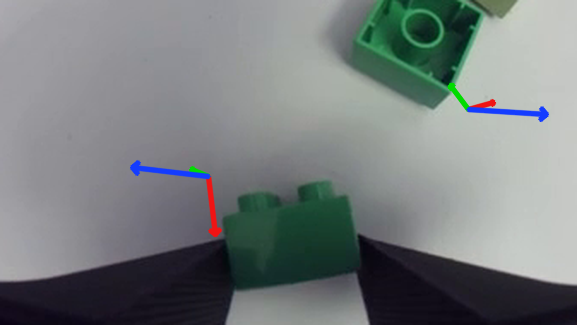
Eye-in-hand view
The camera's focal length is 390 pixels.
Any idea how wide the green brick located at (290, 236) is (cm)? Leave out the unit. 2.5
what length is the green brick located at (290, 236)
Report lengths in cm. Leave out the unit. 4.0
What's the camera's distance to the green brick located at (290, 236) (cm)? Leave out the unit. 11.8
